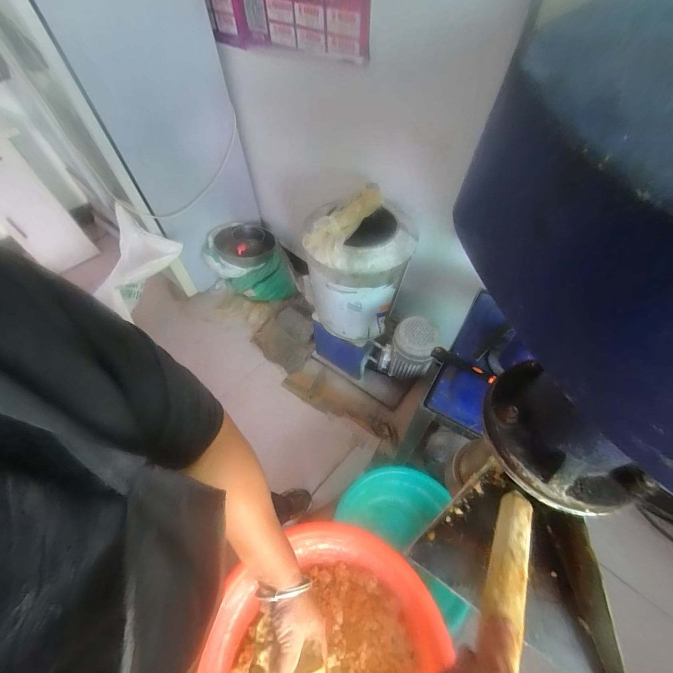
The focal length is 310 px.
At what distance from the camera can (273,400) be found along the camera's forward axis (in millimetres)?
1520

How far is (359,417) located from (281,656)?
3.499 feet

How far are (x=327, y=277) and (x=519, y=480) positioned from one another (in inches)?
31.18

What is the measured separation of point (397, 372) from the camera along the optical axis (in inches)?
52.07

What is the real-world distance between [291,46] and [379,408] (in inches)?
58.44

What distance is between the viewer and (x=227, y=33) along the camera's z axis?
1485 millimetres

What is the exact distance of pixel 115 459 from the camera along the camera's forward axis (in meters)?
0.185

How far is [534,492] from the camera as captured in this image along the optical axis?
0.275 m

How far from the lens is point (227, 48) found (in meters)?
1.426

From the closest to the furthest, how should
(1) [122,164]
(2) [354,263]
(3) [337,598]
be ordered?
1. (3) [337,598]
2. (2) [354,263]
3. (1) [122,164]

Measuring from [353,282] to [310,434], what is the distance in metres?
0.791

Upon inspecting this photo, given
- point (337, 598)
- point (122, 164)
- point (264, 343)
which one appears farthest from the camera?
point (264, 343)

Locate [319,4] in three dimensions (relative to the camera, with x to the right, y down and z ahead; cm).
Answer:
(-5.0, -100.0, 94.6)

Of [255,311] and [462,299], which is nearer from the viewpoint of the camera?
[462,299]

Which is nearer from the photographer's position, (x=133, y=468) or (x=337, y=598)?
(x=133, y=468)

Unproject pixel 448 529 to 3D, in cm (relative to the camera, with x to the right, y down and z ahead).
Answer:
(10.7, 18.3, 29.9)

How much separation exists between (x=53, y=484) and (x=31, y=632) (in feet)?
0.200

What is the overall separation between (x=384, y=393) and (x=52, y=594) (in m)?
1.347

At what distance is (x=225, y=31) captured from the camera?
1.463m

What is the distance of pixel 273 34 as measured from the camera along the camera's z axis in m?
1.217

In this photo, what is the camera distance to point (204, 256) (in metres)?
1.724

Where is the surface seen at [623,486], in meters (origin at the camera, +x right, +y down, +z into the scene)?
(0.237, 0.124, 0.260)

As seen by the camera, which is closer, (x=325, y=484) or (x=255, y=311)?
(x=325, y=484)
